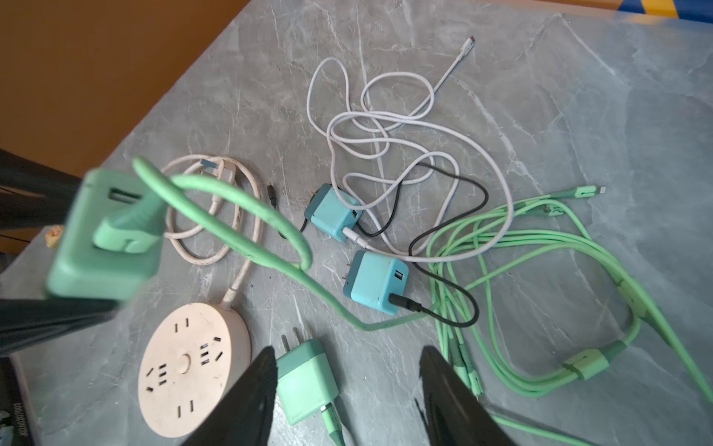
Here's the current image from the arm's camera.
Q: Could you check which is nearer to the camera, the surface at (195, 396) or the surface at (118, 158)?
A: the surface at (195, 396)
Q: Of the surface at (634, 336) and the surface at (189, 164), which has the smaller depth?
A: the surface at (634, 336)
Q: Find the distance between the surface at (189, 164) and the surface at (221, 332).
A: 24.5 cm
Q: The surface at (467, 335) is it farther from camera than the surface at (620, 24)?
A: nope
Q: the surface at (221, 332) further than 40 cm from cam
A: nope
